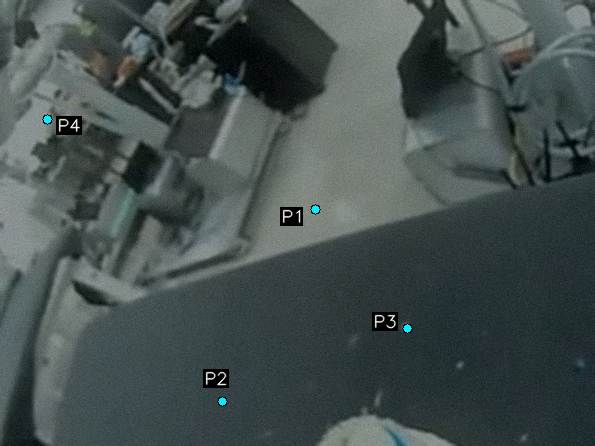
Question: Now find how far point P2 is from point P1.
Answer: 142.0 centimeters

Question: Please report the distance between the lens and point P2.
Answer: 28.9 centimeters

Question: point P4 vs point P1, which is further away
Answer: point P4

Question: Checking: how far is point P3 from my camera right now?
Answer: 21.3 centimeters

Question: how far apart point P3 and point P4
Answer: 415.0 centimeters

